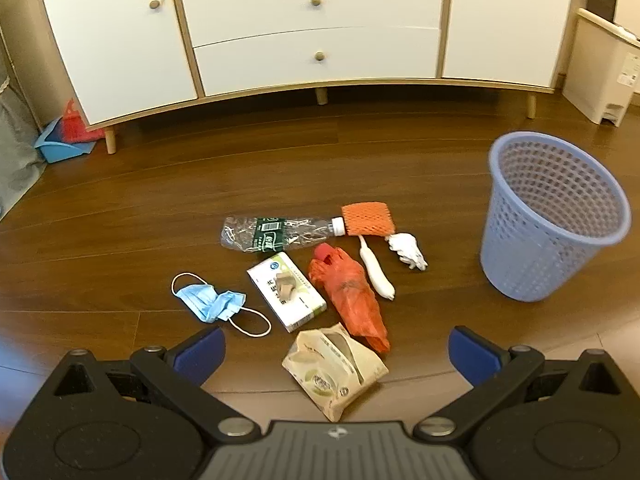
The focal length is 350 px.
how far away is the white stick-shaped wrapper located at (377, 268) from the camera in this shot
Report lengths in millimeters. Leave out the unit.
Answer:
571
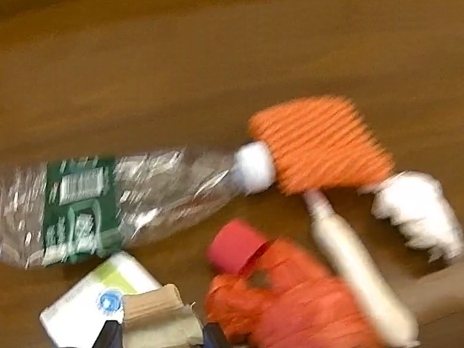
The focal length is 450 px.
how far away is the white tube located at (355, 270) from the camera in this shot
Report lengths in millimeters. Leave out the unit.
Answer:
281
